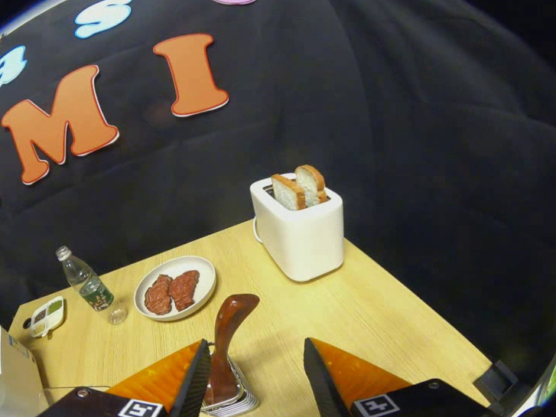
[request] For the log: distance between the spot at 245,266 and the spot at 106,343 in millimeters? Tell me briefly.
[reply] As the crow flies, the spot at 245,266 to the spot at 106,343 is 376mm.
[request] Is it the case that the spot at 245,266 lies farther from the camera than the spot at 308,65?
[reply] no
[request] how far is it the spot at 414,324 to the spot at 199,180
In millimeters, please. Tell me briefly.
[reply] The straight-line distance between the spot at 414,324 and the spot at 199,180 is 668mm.
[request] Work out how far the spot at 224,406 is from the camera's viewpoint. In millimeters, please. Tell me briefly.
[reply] The spot at 224,406 has a depth from the camera of 176mm.
